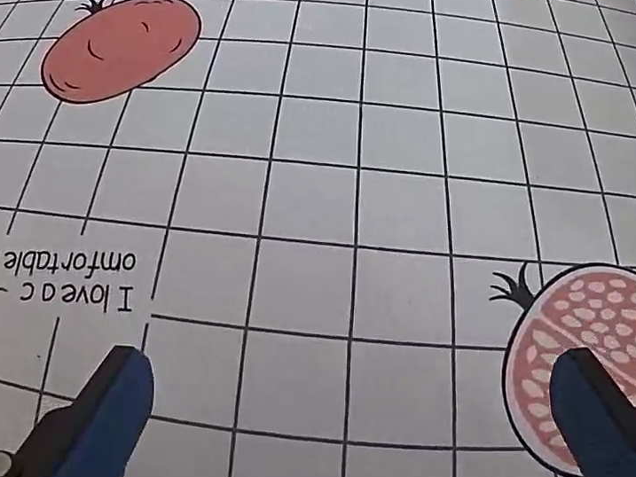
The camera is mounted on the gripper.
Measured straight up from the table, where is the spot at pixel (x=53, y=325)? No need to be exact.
0 mm
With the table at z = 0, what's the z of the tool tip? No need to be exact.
15 mm
